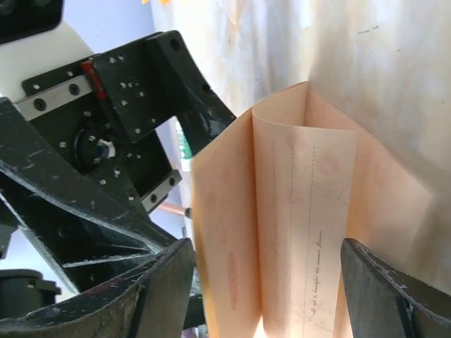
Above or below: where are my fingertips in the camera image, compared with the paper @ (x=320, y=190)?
below
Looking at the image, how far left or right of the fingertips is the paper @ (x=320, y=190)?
right 2.1 cm
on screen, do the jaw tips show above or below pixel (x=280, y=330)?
above
